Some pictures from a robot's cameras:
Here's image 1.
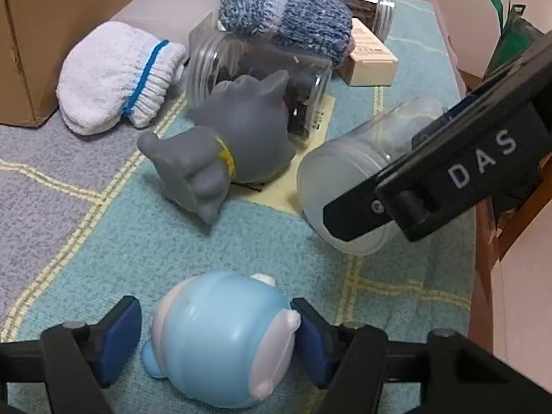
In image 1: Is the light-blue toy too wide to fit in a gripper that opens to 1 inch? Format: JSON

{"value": true}

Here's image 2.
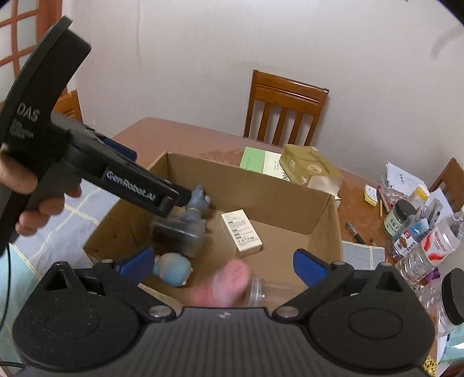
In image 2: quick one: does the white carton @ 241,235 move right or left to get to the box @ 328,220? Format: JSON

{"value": "right"}

